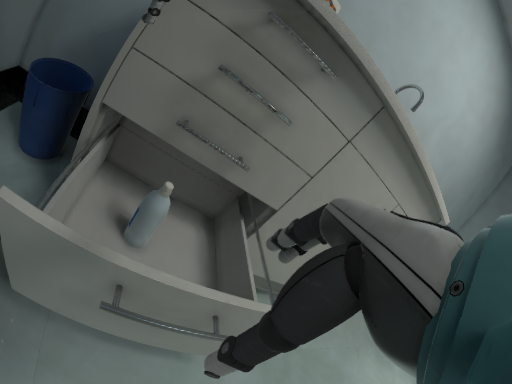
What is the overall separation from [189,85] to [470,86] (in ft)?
6.437

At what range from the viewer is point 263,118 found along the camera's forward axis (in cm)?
52.2

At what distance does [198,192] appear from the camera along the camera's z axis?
31.99 inches

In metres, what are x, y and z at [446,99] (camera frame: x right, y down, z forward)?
(1.328, -0.645, 1.155)

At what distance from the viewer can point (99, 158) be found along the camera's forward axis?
0.566 meters

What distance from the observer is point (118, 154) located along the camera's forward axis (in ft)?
2.208

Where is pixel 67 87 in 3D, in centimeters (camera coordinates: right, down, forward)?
(-78.9, -43.7, 68.3)

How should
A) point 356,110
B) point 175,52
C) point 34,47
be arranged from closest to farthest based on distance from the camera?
point 175,52, point 356,110, point 34,47

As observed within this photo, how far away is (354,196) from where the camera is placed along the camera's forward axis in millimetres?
714

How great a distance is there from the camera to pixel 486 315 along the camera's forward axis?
0.023m

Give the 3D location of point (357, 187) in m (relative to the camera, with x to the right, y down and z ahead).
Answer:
(0.322, -0.014, 0.694)

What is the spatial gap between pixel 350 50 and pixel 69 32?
119.1 cm

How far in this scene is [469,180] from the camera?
1709 mm

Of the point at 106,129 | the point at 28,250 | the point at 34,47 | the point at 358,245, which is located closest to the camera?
the point at 358,245

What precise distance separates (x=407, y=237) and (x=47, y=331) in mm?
710

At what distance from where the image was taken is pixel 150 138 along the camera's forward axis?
26.20 inches

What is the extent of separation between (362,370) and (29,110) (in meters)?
2.079

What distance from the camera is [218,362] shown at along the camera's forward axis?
0.103m

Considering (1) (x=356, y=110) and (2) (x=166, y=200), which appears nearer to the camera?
(2) (x=166, y=200)

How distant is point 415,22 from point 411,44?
0.144 metres

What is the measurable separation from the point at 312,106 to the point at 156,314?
53.7cm

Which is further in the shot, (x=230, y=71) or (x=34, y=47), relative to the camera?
(x=34, y=47)

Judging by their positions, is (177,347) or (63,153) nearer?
(177,347)
